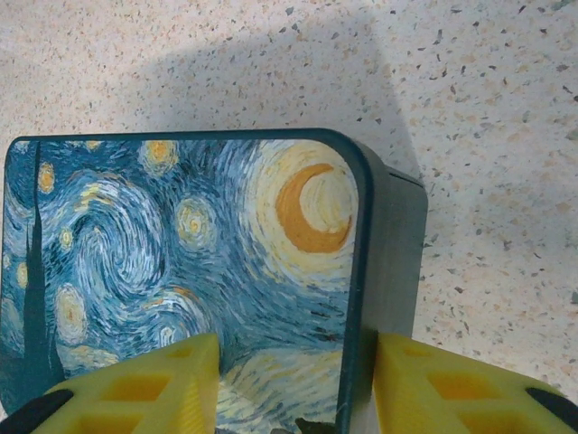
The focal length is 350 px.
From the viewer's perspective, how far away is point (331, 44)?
0.515 ft

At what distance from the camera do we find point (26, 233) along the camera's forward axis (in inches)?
5.87

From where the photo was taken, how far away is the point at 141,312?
0.113 metres

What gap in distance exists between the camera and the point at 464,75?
0.425 ft

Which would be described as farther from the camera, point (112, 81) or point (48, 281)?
point (112, 81)

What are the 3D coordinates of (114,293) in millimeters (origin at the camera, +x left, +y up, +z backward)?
(60, -25, -120)

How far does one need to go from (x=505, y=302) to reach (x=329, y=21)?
0.446ft

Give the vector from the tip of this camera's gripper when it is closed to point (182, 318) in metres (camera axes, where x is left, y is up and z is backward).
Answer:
(0.033, 0.006, -0.011)

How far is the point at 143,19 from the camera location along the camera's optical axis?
0.224 meters

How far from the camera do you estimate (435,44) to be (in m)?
0.134

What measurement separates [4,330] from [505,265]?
212 millimetres

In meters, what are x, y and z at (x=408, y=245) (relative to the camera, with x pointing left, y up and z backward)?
(-0.039, -0.008, -0.116)

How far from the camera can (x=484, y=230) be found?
12.7cm

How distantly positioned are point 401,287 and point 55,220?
132mm

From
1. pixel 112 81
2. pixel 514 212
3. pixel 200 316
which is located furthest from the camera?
pixel 112 81

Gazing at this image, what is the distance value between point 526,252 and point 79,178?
16.1 centimetres

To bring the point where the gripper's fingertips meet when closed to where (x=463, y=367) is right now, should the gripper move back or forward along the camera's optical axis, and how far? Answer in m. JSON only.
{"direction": "back", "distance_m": 0.022}

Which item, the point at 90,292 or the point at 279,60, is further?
the point at 279,60

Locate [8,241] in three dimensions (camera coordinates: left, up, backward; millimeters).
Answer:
(127, -10, -157)

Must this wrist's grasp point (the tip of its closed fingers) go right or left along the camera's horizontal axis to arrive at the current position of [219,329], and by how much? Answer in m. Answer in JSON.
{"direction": "left", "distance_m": 0.021}

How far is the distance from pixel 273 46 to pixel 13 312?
17.2 cm

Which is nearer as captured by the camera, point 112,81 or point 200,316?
point 200,316

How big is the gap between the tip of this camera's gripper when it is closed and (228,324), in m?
0.019

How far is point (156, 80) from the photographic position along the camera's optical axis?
0.714 feet

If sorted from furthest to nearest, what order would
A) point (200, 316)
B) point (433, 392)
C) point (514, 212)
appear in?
point (514, 212)
point (200, 316)
point (433, 392)

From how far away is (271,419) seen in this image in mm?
87

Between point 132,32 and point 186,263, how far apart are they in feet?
0.656
